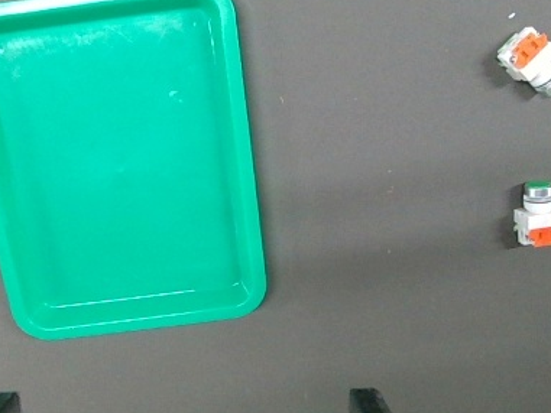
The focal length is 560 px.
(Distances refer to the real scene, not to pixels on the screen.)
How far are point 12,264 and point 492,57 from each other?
0.513m

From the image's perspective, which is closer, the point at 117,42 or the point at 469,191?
the point at 117,42

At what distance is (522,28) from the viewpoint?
560mm

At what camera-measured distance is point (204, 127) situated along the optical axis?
548 mm

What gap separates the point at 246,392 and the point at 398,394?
0.174 meters

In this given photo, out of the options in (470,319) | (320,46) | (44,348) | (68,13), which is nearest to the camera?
(68,13)

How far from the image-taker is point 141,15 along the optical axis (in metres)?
0.516

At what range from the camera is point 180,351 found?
2.000 feet

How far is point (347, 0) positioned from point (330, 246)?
0.243 metres

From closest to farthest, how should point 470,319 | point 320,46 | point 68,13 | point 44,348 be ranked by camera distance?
point 68,13 < point 320,46 < point 44,348 < point 470,319

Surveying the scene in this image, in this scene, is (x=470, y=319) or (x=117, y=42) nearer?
(x=117, y=42)

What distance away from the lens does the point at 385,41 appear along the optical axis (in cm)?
54.8

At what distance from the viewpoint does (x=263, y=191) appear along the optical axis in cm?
57.3

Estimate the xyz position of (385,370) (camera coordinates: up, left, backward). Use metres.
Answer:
(-0.185, -0.122, -0.641)

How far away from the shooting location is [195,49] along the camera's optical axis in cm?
52.9

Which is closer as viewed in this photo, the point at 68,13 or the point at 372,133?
the point at 68,13

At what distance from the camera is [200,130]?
54.9 centimetres

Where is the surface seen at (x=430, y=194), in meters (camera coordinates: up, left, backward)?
(0.012, -0.157, -0.593)

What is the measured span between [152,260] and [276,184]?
0.499 ft

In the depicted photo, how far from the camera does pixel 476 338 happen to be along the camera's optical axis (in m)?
0.643

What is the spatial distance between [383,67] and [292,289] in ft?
0.803

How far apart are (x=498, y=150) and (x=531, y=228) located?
85mm

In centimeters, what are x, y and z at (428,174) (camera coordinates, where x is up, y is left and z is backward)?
(3.3, -15.4, -58.7)
